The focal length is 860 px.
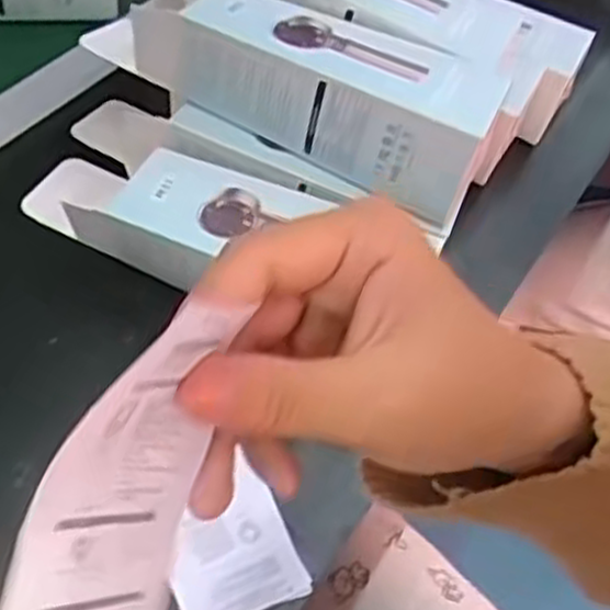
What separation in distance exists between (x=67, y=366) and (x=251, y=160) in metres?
0.15

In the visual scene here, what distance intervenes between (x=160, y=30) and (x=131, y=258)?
121 millimetres

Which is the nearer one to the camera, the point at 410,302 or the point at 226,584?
the point at 410,302

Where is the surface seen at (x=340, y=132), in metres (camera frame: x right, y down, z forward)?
(0.017, -0.087, 0.440)

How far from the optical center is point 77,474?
0.18m

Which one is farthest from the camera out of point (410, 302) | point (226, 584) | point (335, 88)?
point (335, 88)

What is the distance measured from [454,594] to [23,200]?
1.167 ft

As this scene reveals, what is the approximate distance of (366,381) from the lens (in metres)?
0.21

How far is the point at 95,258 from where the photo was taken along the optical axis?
0.47m

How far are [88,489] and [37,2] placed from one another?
0.50 meters

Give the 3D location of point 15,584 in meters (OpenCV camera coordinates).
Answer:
(-0.062, 0.059, 0.178)

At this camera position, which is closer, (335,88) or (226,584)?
(226,584)

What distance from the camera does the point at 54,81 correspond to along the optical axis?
54.1 centimetres

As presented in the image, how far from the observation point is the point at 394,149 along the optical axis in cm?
42.9

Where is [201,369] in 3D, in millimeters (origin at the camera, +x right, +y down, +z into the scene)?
(-25, 16, 208)

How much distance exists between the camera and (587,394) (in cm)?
26.7

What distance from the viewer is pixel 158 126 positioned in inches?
18.50

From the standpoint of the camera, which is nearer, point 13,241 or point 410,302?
point 410,302

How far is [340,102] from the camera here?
42.4cm

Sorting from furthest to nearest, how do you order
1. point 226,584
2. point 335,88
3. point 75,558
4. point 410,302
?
point 335,88
point 226,584
point 410,302
point 75,558

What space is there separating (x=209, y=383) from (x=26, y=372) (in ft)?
0.82

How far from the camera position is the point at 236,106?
459 mm

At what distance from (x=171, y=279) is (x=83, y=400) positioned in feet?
0.28
